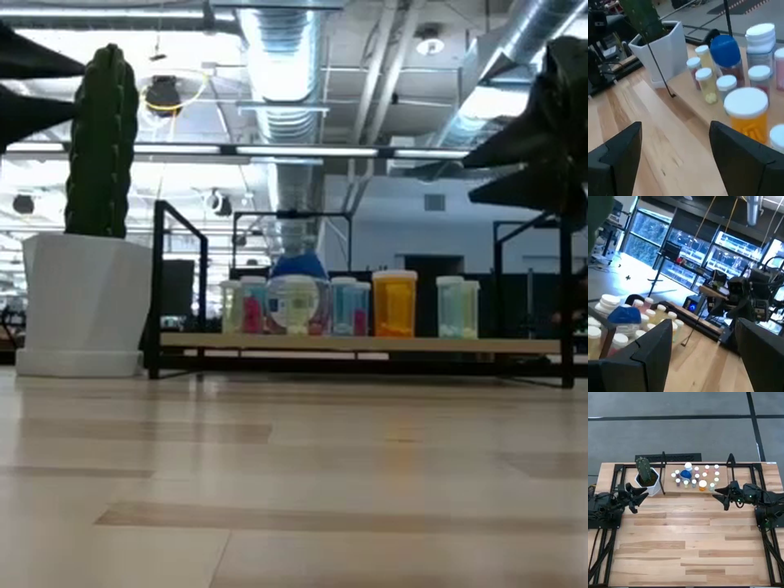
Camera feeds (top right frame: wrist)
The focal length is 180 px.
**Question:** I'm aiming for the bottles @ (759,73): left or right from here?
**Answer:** right

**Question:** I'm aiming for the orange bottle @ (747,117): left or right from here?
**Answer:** right

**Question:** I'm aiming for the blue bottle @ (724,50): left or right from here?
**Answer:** right

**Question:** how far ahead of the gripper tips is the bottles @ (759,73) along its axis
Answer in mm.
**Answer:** 132 mm

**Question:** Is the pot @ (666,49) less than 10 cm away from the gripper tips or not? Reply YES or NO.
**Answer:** NO

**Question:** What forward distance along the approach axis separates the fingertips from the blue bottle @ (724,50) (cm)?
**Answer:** 17.7 cm

